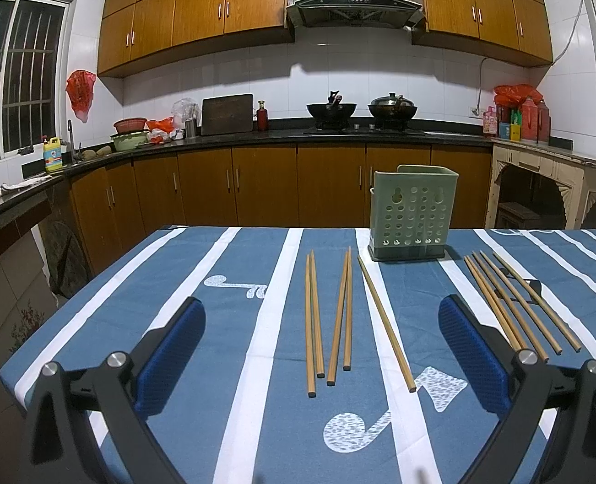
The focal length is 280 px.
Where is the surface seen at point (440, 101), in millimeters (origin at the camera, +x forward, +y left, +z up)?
(1729, -1064, 1057)

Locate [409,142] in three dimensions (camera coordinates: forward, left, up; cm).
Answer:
(139.0, -60.9, 54.5)

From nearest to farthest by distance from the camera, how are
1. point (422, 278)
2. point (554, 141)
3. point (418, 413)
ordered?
point (418, 413), point (422, 278), point (554, 141)

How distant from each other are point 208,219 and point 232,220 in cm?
16.9

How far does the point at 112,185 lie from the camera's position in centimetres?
146.2

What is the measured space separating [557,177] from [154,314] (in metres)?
1.338

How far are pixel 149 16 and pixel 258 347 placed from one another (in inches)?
93.03

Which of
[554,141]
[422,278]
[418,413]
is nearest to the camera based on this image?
[418,413]

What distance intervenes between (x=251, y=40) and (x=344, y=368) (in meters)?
2.078

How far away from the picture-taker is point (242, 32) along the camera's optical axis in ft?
4.670

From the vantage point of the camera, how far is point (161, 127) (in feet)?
6.434

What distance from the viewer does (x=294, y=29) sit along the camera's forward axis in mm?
1625

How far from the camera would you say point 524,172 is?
1303 mm

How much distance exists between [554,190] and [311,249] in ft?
5.707

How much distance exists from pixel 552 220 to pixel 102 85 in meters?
3.346

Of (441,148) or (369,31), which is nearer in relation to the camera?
(441,148)

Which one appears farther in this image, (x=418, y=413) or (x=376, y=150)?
(x=376, y=150)

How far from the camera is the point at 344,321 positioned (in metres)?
0.312

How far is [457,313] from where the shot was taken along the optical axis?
99 mm

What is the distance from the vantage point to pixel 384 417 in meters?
0.190

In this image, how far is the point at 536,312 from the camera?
26.3cm

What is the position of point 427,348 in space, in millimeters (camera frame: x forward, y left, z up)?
(254, -131, -113)
